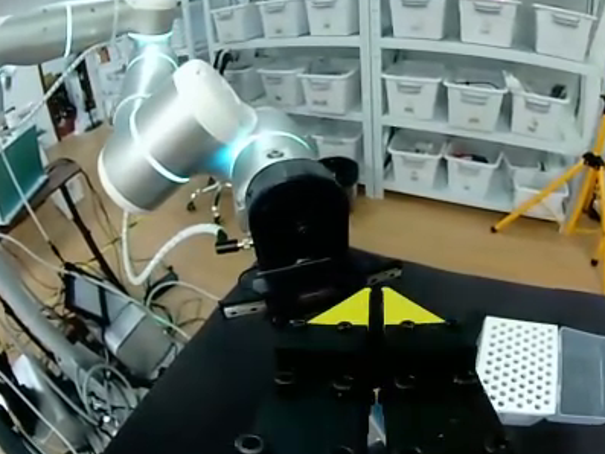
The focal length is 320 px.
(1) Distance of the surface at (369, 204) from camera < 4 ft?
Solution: No.
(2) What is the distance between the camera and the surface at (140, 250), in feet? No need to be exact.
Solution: 6
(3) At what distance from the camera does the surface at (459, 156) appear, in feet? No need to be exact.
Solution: 5
